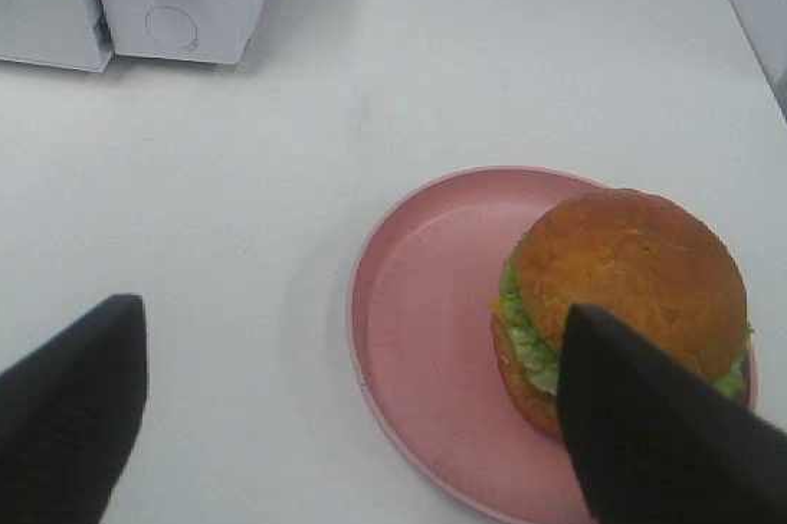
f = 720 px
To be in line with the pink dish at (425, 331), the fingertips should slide 0.039 m to the right.
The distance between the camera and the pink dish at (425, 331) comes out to 0.393 m.
